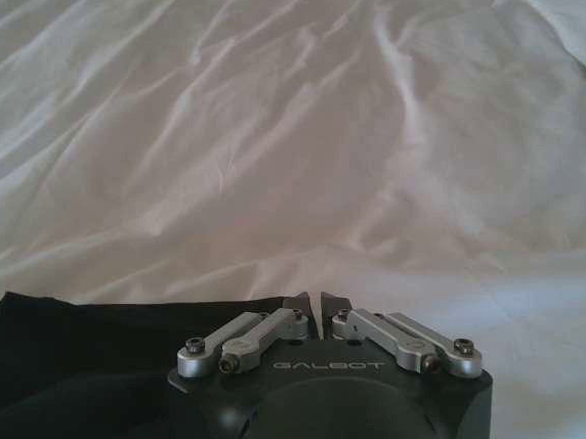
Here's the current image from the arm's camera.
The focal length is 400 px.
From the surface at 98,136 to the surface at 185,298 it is 242 millimeters.
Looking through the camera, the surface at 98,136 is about 434 millimeters away.
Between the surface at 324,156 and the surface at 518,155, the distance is 186 millimeters.
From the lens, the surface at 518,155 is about 380 millimeters away.
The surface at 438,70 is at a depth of 501 millimeters.
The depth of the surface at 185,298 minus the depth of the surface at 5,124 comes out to -173 millimeters.
